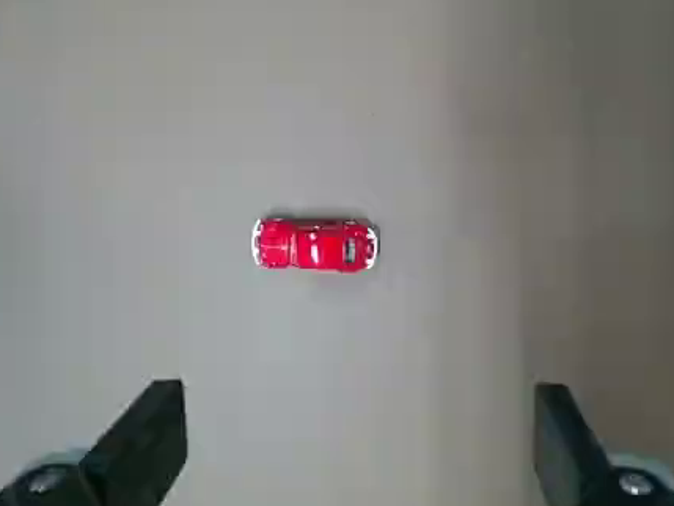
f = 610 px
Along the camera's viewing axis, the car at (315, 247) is 56.0 cm out.
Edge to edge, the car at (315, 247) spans 5.2 cm.
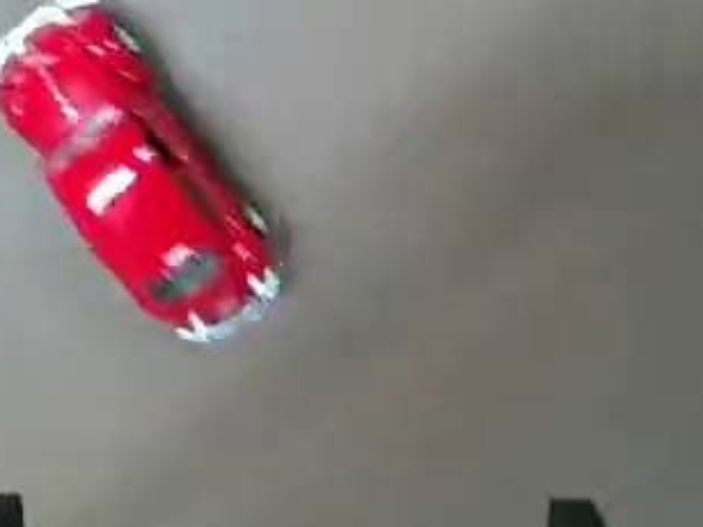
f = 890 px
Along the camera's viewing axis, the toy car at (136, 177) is 26.1 cm out.
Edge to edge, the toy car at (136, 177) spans 4.4 cm.
